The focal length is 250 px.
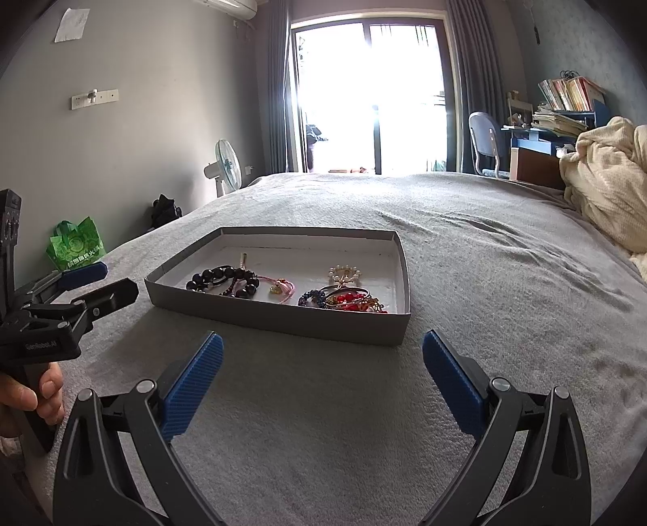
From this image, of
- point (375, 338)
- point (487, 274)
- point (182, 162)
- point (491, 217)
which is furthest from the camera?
point (182, 162)

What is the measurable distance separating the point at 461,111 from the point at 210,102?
7.344 ft

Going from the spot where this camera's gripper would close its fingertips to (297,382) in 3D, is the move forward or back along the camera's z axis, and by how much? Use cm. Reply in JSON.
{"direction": "forward", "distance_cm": 4.2}

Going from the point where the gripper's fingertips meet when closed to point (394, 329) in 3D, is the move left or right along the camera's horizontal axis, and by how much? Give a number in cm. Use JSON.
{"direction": "right", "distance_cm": 5.8}

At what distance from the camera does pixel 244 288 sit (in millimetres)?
288

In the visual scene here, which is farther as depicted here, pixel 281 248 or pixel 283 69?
pixel 283 69

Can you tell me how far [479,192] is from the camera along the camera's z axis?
731mm

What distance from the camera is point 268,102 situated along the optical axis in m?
2.164

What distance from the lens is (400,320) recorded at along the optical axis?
0.185m

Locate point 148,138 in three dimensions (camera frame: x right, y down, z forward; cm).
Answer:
(-113.5, -83.5, 119.4)

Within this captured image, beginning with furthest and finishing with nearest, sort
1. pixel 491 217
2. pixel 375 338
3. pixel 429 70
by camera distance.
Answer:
pixel 429 70 > pixel 491 217 > pixel 375 338

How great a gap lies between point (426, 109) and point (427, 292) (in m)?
2.632

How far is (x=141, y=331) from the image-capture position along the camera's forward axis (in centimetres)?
21.5

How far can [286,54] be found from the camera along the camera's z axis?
1.870 meters

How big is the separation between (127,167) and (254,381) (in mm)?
1630

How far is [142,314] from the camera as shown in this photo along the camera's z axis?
241 mm

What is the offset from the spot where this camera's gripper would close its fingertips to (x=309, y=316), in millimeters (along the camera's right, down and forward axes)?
(-10, 5, 72)

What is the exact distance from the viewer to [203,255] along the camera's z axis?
1.192 ft

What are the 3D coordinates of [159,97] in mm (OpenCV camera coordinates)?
(-1116, -1162, 1150)

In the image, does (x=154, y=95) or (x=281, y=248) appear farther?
(x=154, y=95)

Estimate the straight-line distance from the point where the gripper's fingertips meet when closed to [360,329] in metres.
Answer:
0.076

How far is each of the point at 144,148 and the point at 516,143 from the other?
102.60 inches

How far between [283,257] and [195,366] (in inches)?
11.29

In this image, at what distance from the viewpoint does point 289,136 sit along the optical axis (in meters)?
2.355

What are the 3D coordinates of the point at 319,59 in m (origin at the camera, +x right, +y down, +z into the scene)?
(-0.009, -2.464, 2.221)

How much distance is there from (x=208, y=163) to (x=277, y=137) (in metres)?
0.866

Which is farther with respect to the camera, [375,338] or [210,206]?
[210,206]
